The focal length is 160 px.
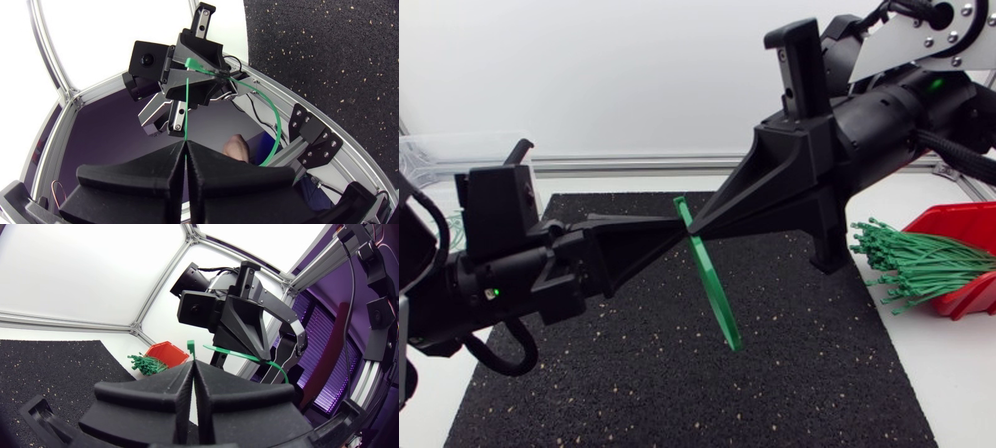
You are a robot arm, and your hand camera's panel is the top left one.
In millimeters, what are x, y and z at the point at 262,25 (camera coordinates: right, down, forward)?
(173, -225, 343)

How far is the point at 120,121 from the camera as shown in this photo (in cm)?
171.6

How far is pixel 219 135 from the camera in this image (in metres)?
1.670

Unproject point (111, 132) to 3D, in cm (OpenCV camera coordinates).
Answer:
(-102.2, 25.0, 160.7)

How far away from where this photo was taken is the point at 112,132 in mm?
1608

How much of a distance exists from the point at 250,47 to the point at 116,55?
0.598 m

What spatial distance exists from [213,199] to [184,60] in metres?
0.112

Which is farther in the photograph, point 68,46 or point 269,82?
point 68,46

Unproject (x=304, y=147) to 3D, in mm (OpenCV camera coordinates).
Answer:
(216, 75, 260)

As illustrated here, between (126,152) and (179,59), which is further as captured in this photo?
(126,152)

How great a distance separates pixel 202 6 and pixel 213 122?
5.480 feet

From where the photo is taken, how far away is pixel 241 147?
25.31 inches

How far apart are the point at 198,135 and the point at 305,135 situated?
1.459 m

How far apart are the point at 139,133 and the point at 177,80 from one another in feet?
5.425

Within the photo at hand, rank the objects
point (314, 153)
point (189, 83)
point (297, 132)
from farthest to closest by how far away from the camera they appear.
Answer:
point (297, 132) > point (314, 153) > point (189, 83)

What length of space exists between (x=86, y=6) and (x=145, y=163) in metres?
0.785

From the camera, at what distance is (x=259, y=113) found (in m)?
0.567

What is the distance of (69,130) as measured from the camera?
501 mm

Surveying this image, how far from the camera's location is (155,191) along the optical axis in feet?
0.121

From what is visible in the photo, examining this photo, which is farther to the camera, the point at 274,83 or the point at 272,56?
the point at 274,83

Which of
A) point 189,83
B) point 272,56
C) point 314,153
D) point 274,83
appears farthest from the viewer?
point 274,83

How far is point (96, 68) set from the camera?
2.031 ft

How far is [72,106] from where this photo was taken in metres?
0.573
